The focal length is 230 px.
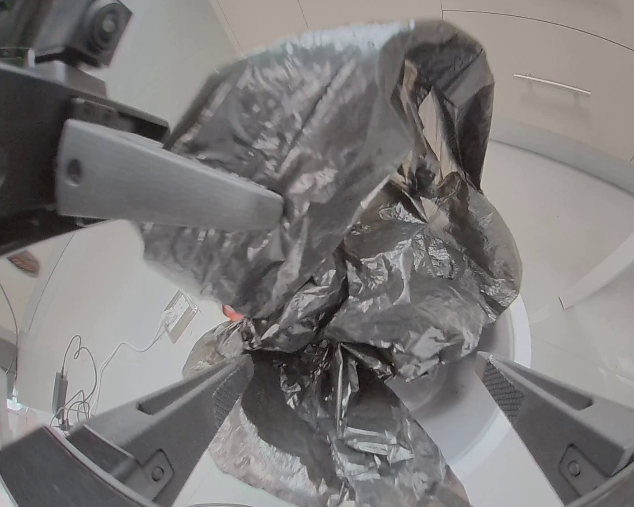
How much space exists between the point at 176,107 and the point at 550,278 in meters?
1.132

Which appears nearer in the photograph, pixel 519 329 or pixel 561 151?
pixel 519 329

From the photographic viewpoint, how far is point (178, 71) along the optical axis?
61.8cm

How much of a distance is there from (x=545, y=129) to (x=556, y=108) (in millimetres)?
59

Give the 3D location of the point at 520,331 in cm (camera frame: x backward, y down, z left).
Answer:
(-11.0, 5.2, -12.6)

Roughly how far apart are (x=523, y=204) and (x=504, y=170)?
0.109 meters

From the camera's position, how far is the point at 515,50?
236 millimetres

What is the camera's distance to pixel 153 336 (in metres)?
0.585

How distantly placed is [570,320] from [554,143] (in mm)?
394

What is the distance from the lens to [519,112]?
32.4 centimetres

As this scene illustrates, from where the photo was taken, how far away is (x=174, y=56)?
1.900 feet

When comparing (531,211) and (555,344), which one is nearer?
(555,344)

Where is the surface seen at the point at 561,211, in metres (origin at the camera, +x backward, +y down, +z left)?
(-0.318, -0.082, -0.501)

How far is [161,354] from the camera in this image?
21.63 inches

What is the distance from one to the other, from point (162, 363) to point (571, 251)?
95.3 centimetres

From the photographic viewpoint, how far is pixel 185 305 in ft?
1.954

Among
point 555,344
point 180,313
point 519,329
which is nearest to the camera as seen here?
point 519,329

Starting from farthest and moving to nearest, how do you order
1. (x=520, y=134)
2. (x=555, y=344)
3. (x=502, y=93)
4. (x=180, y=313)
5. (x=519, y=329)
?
(x=180, y=313) → (x=520, y=134) → (x=502, y=93) → (x=555, y=344) → (x=519, y=329)

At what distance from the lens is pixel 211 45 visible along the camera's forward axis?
63.7cm

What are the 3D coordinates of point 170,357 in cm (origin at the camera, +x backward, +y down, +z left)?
(-53.4, 26.2, 37.8)

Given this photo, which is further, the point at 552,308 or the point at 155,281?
the point at 155,281

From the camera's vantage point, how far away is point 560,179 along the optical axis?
0.345m

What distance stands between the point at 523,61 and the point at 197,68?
95.4 cm
